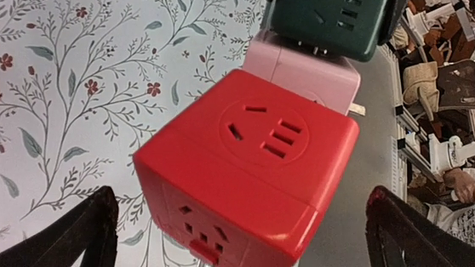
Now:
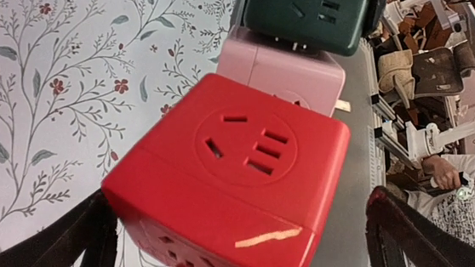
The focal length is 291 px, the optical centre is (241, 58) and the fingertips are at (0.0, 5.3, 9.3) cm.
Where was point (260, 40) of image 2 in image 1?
[285, 43]
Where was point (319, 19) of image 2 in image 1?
[338, 26]
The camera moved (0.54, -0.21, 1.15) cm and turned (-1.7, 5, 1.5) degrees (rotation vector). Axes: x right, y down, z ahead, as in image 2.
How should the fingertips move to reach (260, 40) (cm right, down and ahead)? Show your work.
In image 1: (285, 43)
Lens distortion: small
Corrected for the turn = (285, 43) rotated by (1.7, -5, -1.5) degrees = (259, 34)
Disparity in y = 34 − 40 = -6 px, too small to triangulate
Depth ≈ 13.5 cm
Right of the camera = (x − centre x) × depth ÷ focal length = (260 − 241) × 13.5 ÷ 291 = 0.9 cm
Down from the camera = (y − centre y) × depth ÷ focal length = (40 − 58) × 13.5 ÷ 291 = -0.8 cm
From the fingertips = (right, down, depth) − fingertips = (0.9, -0.8, 13.5) − (0.0, 5.3, 9.3) = (0.9, -6.1, 4.2) cm
Is that point where the fingertips would close? no
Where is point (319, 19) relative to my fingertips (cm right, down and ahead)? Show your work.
In image 1: (338, 26)
Lens distortion: small
Corrected for the turn = (338, 26) rotated by (1.7, -5, -1.5) degrees = (310, 16)
Disparity in x = 310 − 319 = -9 px, too small to triangulate
Depth ≈ 12.6 cm
Right of the camera = (x − centre x) × depth ÷ focal length = (319 − 241) × 12.6 ÷ 291 = 3.4 cm
Down from the camera = (y − centre y) × depth ÷ focal length = (19 − 58) × 12.6 ÷ 291 = -1.7 cm
From the fingertips = (right, down, depth) − fingertips = (3.4, -1.7, 12.6) − (0.0, 5.3, 9.3) = (3.4, -7.0, 3.3) cm
Is that point where the fingertips would close? no
